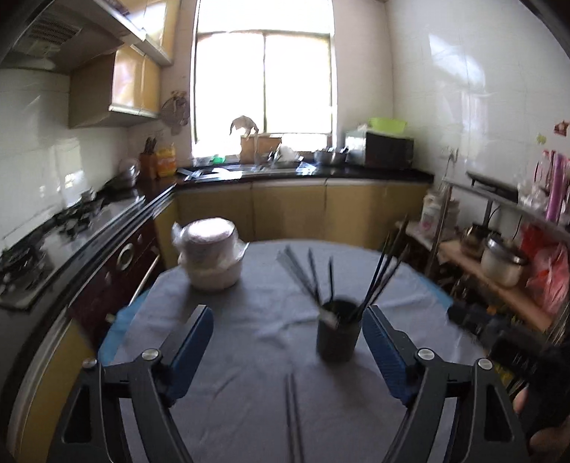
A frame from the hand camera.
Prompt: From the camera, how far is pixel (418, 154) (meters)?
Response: Close to 1.50 metres.

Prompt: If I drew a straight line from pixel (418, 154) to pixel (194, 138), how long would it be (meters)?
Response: Close to 1.76 metres.

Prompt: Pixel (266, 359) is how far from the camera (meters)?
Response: Depth: 0.37 metres.

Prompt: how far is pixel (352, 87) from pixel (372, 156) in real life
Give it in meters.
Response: Looks like 0.72 metres.

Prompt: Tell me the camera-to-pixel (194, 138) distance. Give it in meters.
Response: 1.61 metres, roughly.

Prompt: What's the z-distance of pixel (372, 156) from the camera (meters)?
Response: Around 1.44 metres.

